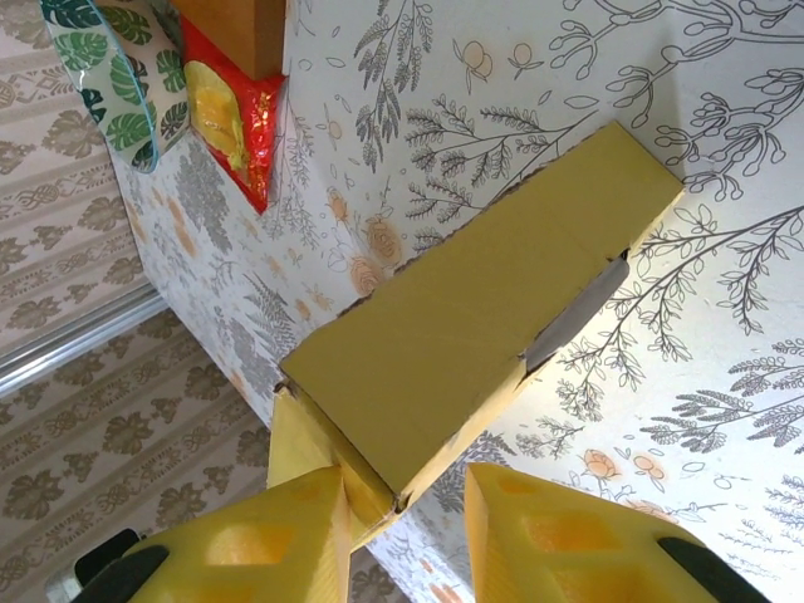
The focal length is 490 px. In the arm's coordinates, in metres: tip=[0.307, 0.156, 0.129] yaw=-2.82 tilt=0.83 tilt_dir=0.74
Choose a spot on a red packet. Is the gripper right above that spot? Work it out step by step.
Red packet: pixel (233, 107)
Spot straight below the gripper: (673, 227)
Gap right in the picture ≈ -0.241 m
Gap up in the picture ≈ -0.018 m, ignoring height (the point only appears above the landing spot because of the viewpoint)
Picture right, in the arm's axes = (cos(yaw), sin(yaw)) = (cos(-2.82), sin(-2.82)) = (-0.949, -0.316)
Picture up, in the arm's axes = (-sin(yaw), cos(yaw)) = (0.316, -0.949)
Move = gap right * picture right + gap up * picture up = -0.241 * (-0.949, -0.316) + (-0.018) * (0.316, -0.949) = (0.223, 0.093) m
Target = tip + move = (0.307, 0.156) + (0.223, 0.093) = (0.530, 0.249) m
Length of the move = sqrt(0.223^2 + 0.093^2) = 0.242 m
Lined up (within 0.02 m)? 0.242 >= 0.02, so no
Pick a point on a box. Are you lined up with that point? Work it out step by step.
Box: pixel (406, 377)
Spot straight below the gripper: (673, 227)
Gap right in the picture ≈ -0.009 m
Gap up in the picture ≈ 0.018 m, ignoring height (the point only appears below the landing spot because of the viewpoint)
Picture right, in the arm's axes = (cos(yaw), sin(yaw)) = (cos(-2.82), sin(-2.82)) = (-0.949, -0.316)
Picture up, in the arm's axes = (-sin(yaw), cos(yaw)) = (0.316, -0.949)
Move = gap right * picture right + gap up * picture up = -0.009 * (-0.949, -0.316) + 0.018 * (0.316, -0.949) = (0.014, -0.014) m
Target = tip + move = (0.307, 0.156) + (0.014, -0.014) = (0.321, 0.142) m
Length of the move = sqrt(0.014^2 + (-0.014)^2) = 0.01980 m
Lined up (within 0.02 m)? 0.01980 < 0.02, so yes
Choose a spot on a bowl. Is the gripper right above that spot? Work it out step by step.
Bowl: pixel (143, 72)
Spot straight below the gripper: (673, 227)
Gap right in the picture ≈ -0.273 m
Gap up in the picture ≈ 0.002 m
Picture right, in the arm's axes = (cos(yaw), sin(yaw)) = (cos(-2.82), sin(-2.82)) = (-0.949, -0.316)
Picture up, in the arm's axes = (-sin(yaw), cos(yaw)) = (0.316, -0.949)
Move = gap right * picture right + gap up * picture up = -0.273 * (-0.949, -0.316) + 0.002 * (0.316, -0.949) = (0.260, 0.084) m
Target = tip + move = (0.307, 0.156) + (0.260, 0.084) = (0.567, 0.240) m
Length of the move = sqrt(0.260^2 + 0.084^2) = 0.273 m
Lined up (within 0.02 m)? 0.273 >= 0.02, so no
